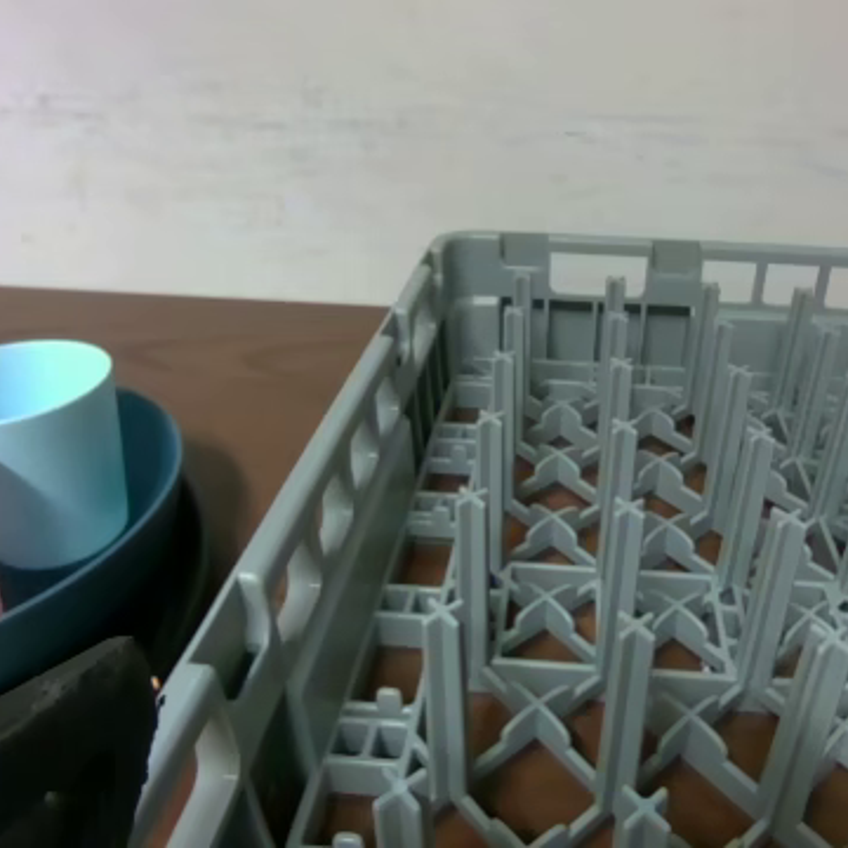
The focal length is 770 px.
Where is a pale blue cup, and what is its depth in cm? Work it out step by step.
Pixel: (64, 432)
Endpoints: (0, 347), (26, 567)
Size in pixels = sqrt((26 - 0)^2 + (567 - 347)^2) = 222 px
True size: about 9.9 cm
Distance = focal length * true size / size in pixels = 770 * 9.9 / 222 = 34.3 cm
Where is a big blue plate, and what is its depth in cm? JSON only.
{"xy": [64, 599], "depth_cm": 27.3}
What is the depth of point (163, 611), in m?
0.322
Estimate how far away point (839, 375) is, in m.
0.459
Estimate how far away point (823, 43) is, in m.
0.503
